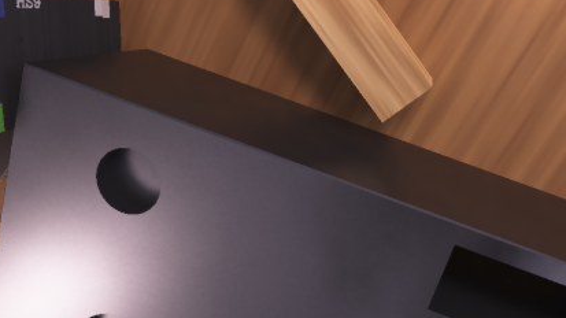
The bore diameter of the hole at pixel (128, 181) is 1.7 centimeters.
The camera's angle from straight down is 20 degrees.
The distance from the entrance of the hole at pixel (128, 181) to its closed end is 0.7 centimeters.
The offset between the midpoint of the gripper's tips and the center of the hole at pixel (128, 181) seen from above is 8.3 centimeters.
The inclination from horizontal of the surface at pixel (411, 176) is 90 degrees.
